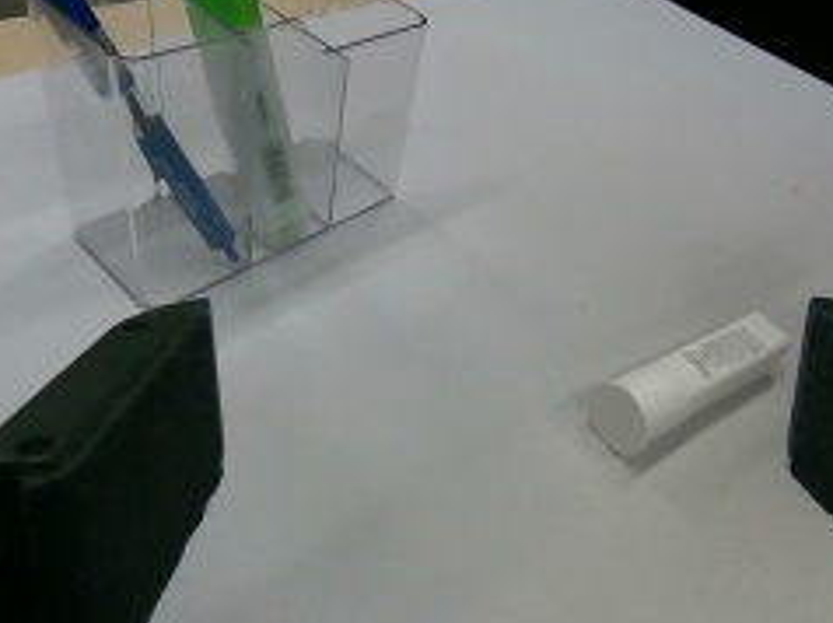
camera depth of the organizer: 0.291 m
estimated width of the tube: 0.022 m
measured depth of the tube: 0.266 m
